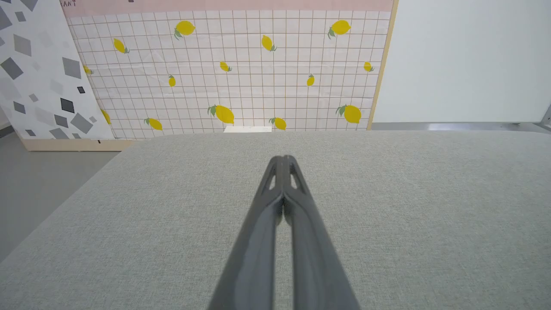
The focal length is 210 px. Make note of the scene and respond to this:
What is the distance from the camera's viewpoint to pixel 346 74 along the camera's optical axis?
35.09 inches

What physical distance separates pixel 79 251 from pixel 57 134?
1279 mm

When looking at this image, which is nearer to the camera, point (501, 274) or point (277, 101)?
point (501, 274)

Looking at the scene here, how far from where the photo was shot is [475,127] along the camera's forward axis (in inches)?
47.50

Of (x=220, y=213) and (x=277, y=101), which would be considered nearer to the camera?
(x=220, y=213)

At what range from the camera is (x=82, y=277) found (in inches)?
8.11

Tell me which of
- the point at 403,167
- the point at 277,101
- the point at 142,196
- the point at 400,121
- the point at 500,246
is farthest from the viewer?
the point at 400,121

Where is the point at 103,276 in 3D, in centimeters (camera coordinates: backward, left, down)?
(-20.7, 17.9, 13.4)

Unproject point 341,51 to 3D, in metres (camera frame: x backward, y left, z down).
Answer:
(-0.843, -0.267, -0.391)

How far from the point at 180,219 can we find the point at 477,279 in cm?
33.0

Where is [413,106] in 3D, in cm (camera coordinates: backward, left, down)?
(-114.3, -76.6, -22.5)

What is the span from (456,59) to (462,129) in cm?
44.3

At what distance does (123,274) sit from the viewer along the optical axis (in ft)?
0.686

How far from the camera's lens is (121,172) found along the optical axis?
0.368m

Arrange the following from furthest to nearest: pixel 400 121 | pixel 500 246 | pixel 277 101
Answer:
1. pixel 400 121
2. pixel 277 101
3. pixel 500 246

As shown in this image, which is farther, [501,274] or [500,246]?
[500,246]

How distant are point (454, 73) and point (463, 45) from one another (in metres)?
0.137

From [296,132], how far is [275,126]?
0.542 m

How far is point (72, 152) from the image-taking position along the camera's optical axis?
1.144 meters

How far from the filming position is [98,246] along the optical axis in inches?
9.37

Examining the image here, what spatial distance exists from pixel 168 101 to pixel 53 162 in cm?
77.0

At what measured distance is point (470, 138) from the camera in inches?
17.50

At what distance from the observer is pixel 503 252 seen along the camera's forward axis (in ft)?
0.696
